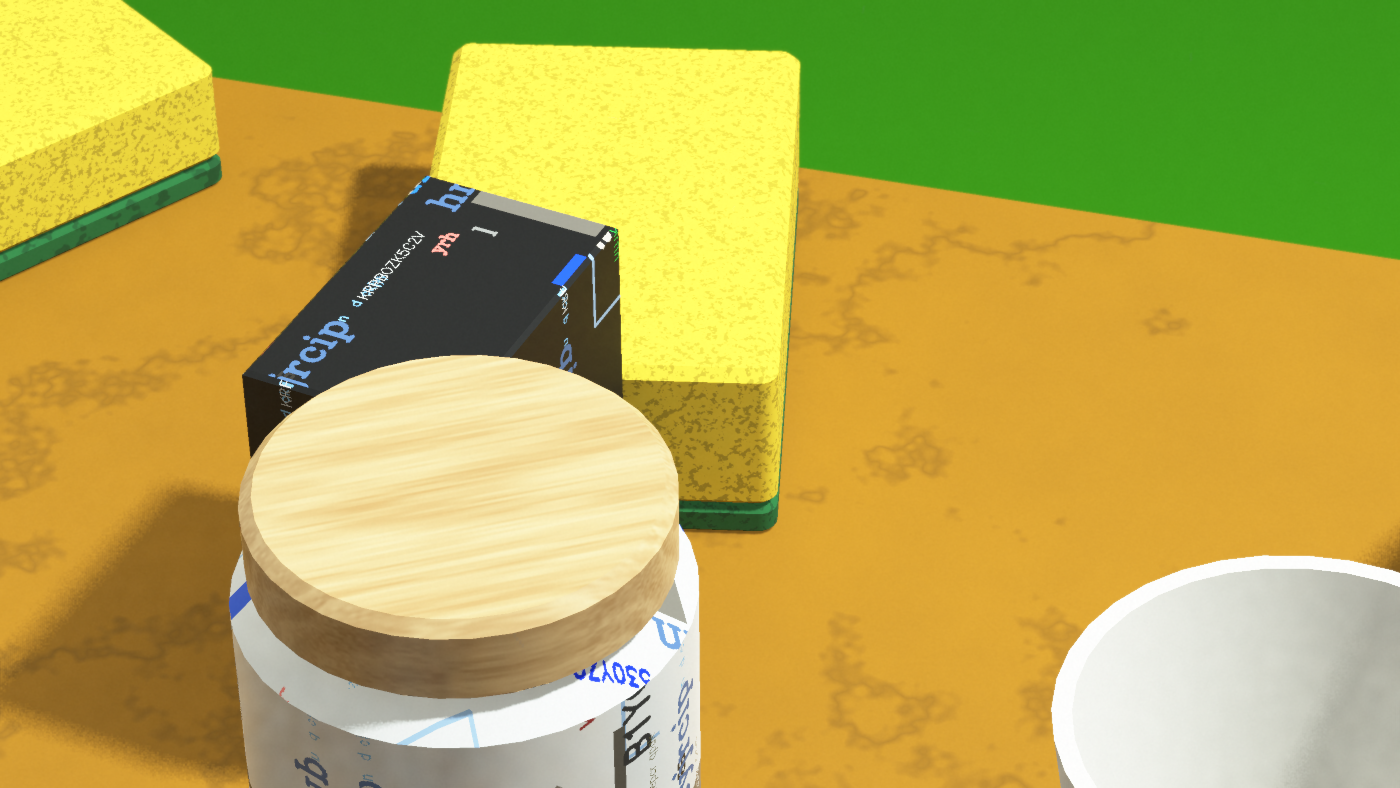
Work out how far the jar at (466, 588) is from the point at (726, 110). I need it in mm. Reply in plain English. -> The vector from the jar at (466, 588) to the point at (726, 110) has a length of 240 mm.
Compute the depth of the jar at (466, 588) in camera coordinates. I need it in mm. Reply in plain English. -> The jar at (466, 588) is at a depth of 537 mm.
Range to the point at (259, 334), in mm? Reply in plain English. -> The point at (259, 334) sits 766 mm from the camera.
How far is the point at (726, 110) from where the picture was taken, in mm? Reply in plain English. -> The distance from the camera to the point at (726, 110) is 760 mm.
